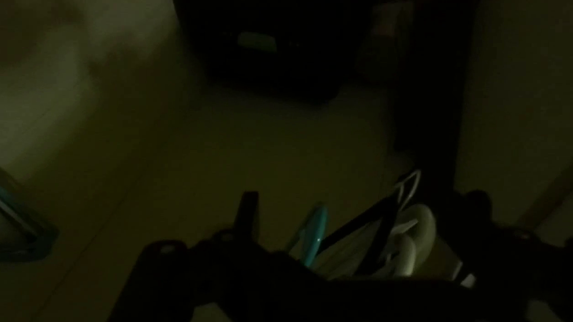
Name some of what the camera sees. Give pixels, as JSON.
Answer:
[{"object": "blue hanger", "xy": [315, 236]}]

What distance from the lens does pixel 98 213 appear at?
2.817 feet

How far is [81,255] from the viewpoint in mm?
836

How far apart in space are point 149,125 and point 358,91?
2.170 ft

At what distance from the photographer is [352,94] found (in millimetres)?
1103

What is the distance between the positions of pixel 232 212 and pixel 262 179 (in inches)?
4.98

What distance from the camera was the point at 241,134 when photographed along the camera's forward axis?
104.0cm

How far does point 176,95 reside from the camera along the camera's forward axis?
1058 mm

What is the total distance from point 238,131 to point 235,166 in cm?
13.4

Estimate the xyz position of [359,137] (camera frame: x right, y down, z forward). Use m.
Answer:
(0.216, -0.068, 0.990)

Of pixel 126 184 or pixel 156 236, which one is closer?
pixel 156 236

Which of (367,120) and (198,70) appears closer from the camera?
(367,120)

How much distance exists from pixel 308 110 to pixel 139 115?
50.1 centimetres

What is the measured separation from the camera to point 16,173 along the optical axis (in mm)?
646

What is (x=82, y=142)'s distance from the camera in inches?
30.45

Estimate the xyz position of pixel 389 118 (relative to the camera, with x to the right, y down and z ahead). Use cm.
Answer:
(31.4, -12.9, 102.5)

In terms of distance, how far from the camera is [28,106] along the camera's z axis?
2.107 ft

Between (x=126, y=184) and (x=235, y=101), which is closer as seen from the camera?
(x=126, y=184)
